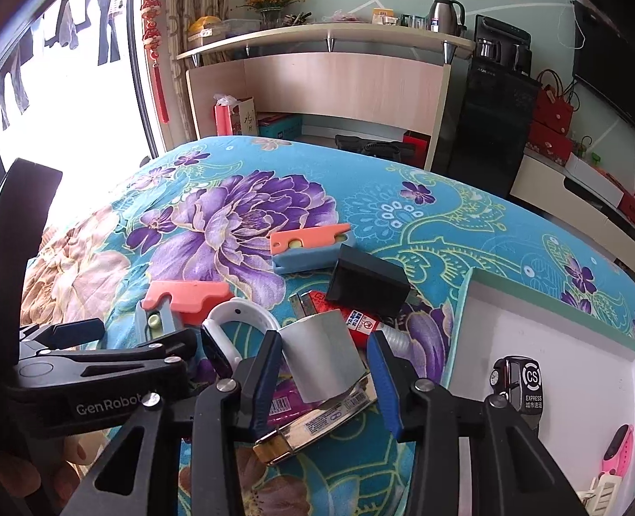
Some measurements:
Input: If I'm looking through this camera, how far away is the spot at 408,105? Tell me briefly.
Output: Close to 108.7 centimetres.
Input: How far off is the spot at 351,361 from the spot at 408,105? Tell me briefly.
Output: Close to 135.9 centimetres.
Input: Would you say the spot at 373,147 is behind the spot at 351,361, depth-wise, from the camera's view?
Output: yes
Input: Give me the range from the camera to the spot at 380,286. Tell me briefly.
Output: The depth is 15.6 centimetres.
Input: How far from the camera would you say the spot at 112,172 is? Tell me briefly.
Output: Around 123.2 centimetres.
